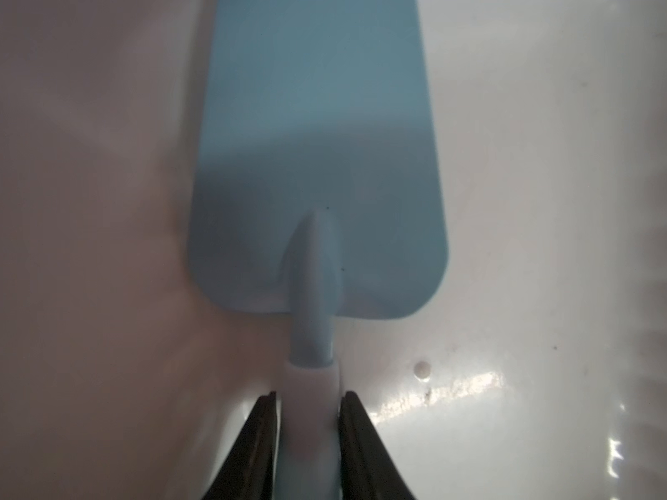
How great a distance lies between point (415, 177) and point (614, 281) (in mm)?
70

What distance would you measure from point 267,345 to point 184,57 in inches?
3.69

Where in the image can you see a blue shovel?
(317, 173)

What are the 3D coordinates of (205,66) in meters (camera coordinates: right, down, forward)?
(-0.041, -0.055, 0.085)

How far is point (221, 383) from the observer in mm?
102

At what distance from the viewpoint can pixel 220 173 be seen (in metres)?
0.09

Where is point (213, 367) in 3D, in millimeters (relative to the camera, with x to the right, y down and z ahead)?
(-45, 41, 101)

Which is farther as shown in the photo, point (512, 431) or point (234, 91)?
point (512, 431)

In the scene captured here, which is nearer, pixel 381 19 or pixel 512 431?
pixel 381 19

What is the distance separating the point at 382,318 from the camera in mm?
100

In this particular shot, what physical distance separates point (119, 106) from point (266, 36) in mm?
52

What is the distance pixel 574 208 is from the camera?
0.10 metres

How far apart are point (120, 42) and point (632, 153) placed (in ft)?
0.52

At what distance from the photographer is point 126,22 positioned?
3.22 inches

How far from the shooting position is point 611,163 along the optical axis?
3.66 inches

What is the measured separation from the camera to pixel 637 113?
0.09 metres

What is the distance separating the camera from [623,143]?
92 mm
